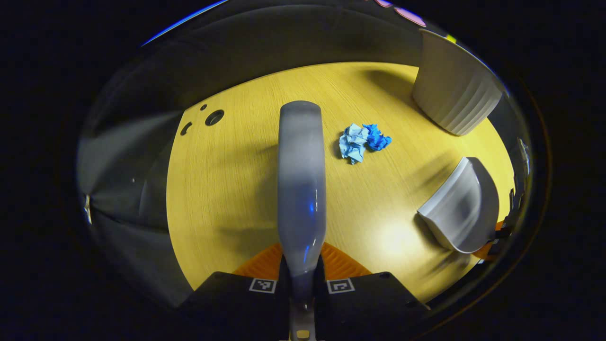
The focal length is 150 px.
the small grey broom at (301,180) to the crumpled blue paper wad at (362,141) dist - 13.1 cm
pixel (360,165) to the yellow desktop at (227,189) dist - 19.6 cm
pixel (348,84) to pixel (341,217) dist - 31.9 cm
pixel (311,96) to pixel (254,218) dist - 27.0 cm
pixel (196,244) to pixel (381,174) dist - 31.4 cm
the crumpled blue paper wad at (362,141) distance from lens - 19.0 cm
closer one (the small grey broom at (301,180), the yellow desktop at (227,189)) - the small grey broom
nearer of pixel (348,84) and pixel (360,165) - pixel (360,165)
